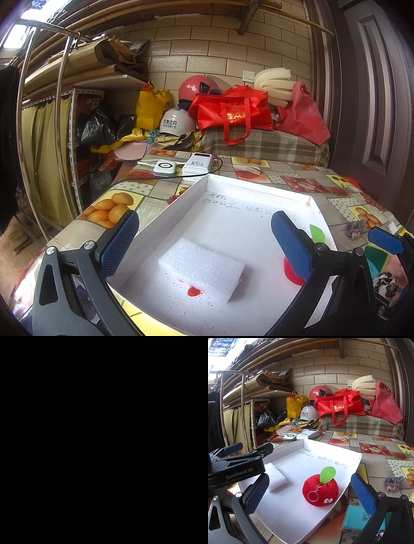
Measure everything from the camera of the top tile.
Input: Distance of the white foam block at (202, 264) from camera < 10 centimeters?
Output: No.
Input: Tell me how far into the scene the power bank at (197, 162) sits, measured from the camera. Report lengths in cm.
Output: 44.0 centimeters.
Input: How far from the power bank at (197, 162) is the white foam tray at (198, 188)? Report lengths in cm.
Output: 13.1 centimeters.
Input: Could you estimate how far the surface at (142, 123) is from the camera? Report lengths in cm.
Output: 83.0 centimeters.
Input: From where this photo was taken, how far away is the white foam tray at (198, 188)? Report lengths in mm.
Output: 322 millimeters.
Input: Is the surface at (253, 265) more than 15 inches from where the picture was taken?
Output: No.
